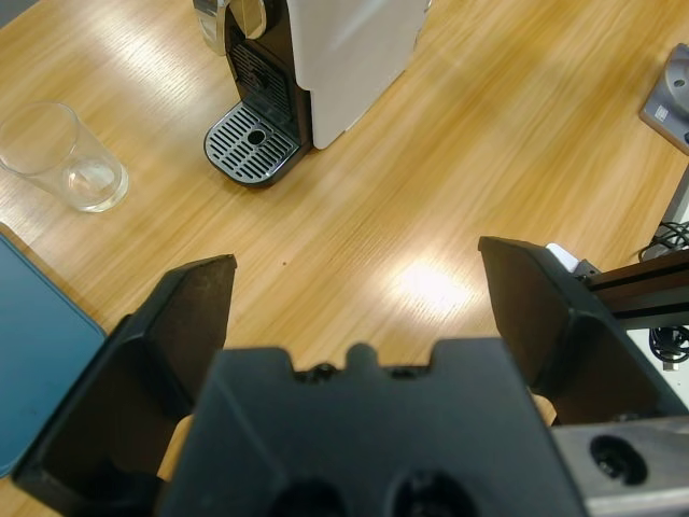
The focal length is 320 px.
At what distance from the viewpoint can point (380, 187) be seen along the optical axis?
14.69 inches

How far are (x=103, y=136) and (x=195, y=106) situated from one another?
10.5 centimetres

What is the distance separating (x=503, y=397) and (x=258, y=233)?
0.331m

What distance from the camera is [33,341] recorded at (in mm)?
301

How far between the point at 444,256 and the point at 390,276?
67mm

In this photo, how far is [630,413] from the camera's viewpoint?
6.3 centimetres

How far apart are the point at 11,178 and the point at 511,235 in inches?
22.05

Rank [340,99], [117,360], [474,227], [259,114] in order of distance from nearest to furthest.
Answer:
[117,360] → [340,99] → [259,114] → [474,227]

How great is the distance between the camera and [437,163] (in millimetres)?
387

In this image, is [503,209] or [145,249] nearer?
[145,249]

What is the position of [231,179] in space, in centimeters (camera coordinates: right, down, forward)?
(-12.6, -10.5, 33.7)

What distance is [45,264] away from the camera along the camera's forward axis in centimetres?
31.8

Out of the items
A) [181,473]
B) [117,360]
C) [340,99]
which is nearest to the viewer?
[181,473]

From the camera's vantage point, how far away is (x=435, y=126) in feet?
1.306

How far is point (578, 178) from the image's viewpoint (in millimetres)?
402

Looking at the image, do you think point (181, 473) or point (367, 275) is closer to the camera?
point (181, 473)

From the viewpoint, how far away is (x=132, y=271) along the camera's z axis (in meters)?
0.325

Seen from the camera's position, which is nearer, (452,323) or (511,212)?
(452,323)

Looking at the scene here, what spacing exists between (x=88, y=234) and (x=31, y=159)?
3.20 inches

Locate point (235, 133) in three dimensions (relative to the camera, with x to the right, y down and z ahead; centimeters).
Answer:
(-12.4, -15.5, 33.9)

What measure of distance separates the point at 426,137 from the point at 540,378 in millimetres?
371

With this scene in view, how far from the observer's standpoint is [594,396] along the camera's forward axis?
0.238 ft

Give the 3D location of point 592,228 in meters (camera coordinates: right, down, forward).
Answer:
(0.294, -0.062, 0.389)
